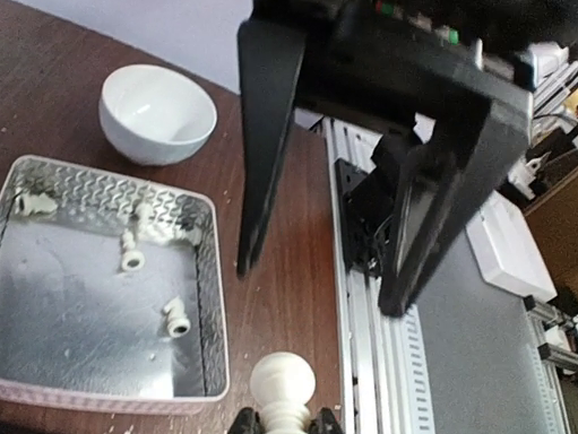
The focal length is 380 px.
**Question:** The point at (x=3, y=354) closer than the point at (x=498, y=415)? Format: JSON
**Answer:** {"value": true}

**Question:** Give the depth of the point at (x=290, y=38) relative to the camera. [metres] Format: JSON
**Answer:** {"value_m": 0.098}

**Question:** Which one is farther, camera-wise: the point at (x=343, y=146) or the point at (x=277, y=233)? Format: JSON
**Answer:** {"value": "point at (x=343, y=146)"}

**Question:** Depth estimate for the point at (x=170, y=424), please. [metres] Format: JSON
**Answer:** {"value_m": 0.234}

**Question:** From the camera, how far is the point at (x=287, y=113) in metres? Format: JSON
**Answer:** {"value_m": 0.103}

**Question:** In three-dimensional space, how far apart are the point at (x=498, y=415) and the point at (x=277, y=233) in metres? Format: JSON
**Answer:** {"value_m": 0.400}

